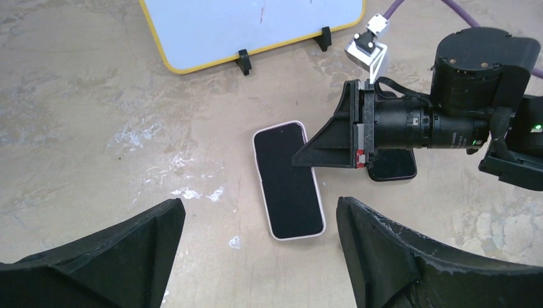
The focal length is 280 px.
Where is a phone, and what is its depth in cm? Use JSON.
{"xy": [292, 203], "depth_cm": 36.0}
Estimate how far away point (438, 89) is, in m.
0.248
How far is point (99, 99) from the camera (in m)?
0.407
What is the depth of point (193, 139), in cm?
40.4
